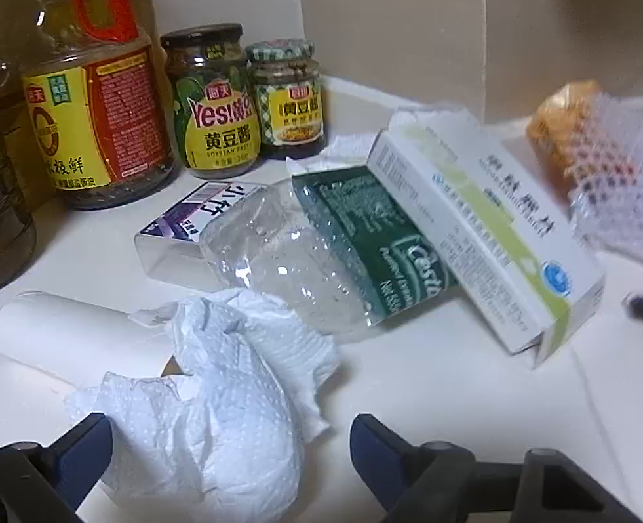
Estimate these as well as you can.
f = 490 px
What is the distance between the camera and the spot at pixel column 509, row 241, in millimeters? ~219 mm
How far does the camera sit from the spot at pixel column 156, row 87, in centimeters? ~36.6 cm
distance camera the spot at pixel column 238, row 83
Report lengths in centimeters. ~36.9 cm
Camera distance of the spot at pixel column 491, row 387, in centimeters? ~20.6 cm
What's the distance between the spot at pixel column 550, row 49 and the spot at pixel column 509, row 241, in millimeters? ~204 mm
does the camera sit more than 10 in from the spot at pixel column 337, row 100 yes
